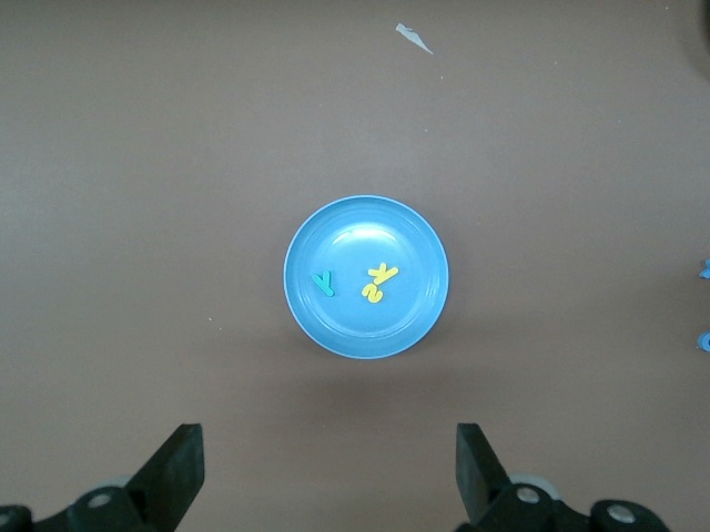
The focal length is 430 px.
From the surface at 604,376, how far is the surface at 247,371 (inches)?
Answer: roughly 17.9 in
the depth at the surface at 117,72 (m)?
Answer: Estimated at 0.532 m.
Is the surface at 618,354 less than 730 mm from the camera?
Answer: Yes.
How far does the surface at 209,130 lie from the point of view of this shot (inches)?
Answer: Estimated at 21.0 in.
